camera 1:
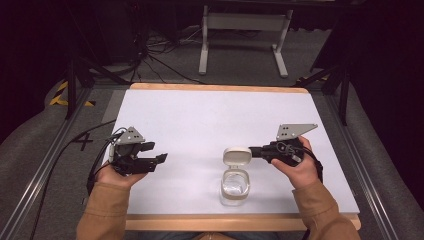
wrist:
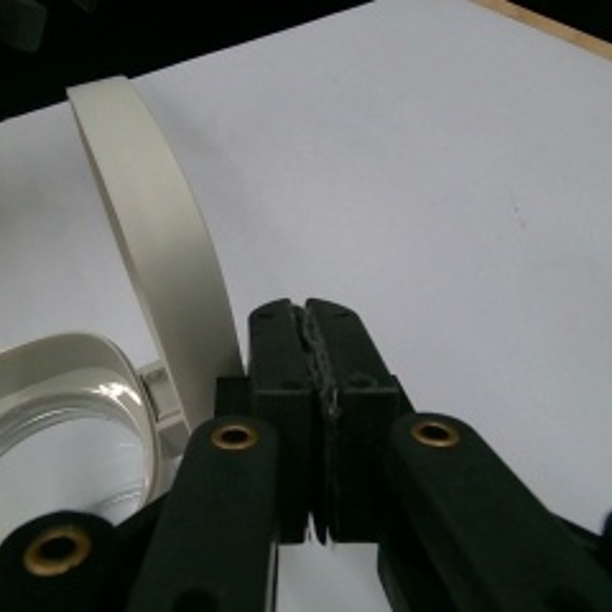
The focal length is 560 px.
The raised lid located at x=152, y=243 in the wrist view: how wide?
1.4 cm.
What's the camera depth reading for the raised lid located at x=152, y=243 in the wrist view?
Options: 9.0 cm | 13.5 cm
9.0 cm
